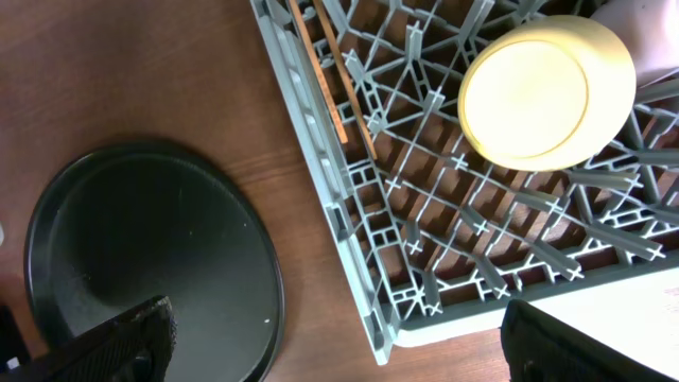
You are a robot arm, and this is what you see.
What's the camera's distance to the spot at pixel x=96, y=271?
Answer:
45.1 cm
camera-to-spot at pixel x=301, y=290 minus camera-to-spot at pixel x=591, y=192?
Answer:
7.6 cm
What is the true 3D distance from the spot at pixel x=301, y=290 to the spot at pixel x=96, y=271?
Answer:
28.3 cm
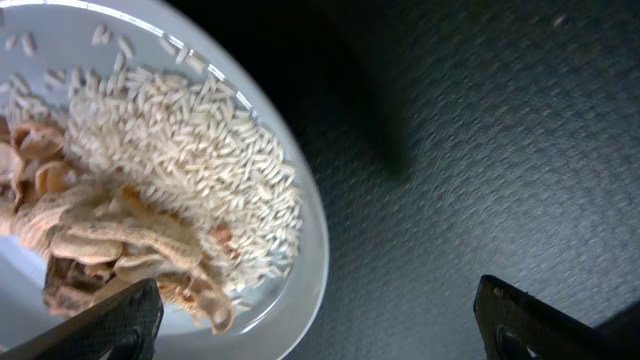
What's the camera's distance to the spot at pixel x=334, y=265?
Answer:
14.2 cm
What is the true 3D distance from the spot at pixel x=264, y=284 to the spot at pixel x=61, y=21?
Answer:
12.0 cm
